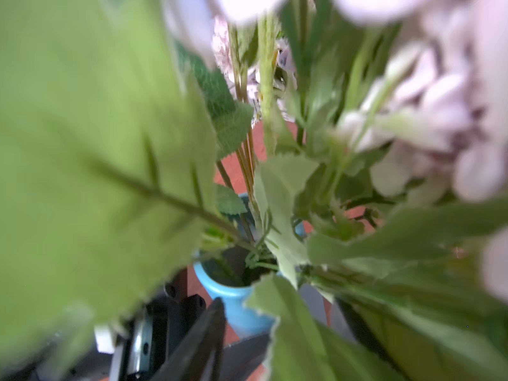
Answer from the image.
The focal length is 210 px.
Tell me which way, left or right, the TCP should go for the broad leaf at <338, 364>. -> right
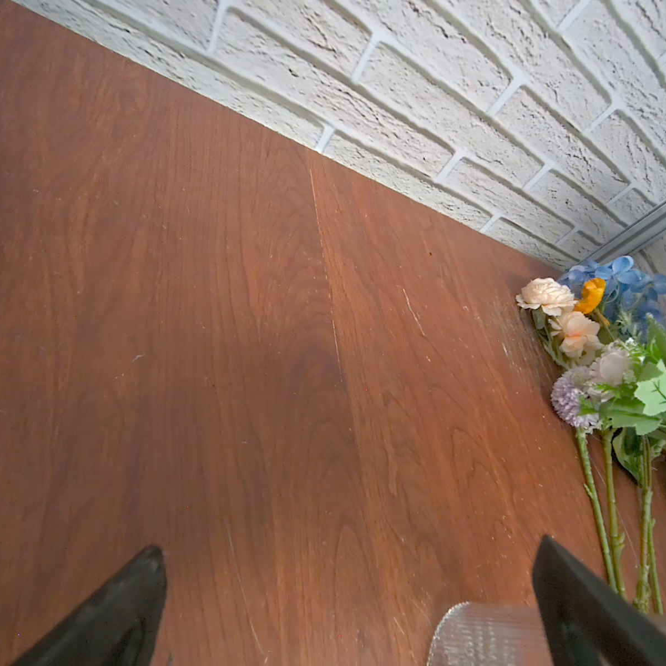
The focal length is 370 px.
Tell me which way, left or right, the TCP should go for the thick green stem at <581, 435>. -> right
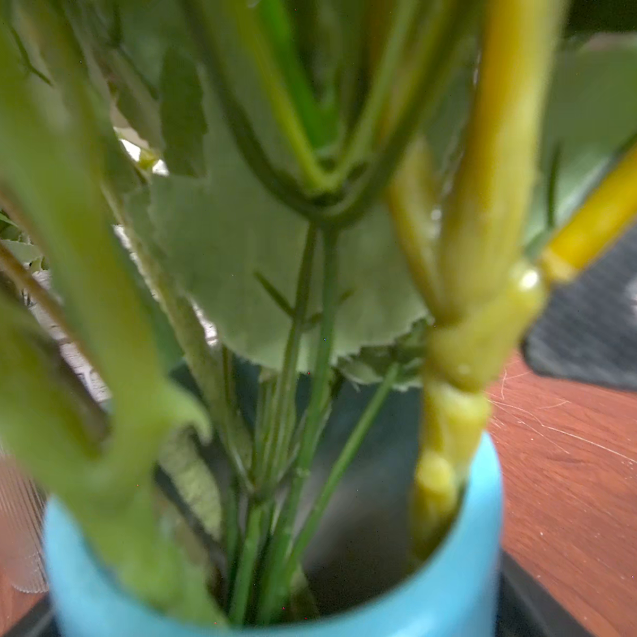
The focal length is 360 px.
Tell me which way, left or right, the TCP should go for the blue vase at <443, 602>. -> right
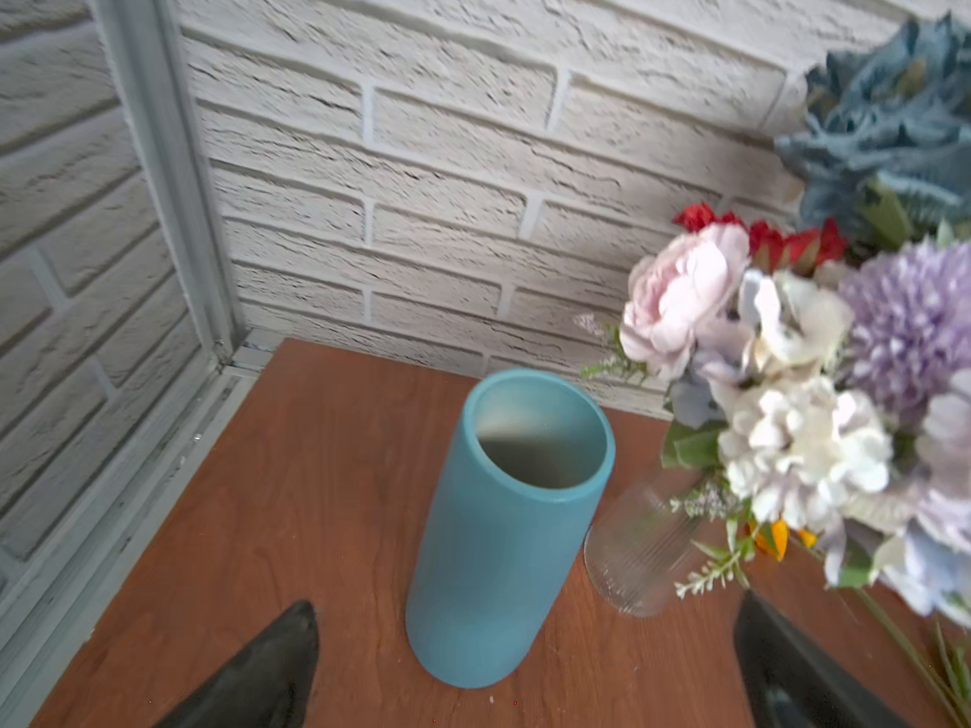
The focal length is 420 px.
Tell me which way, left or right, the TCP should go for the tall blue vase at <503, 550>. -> left
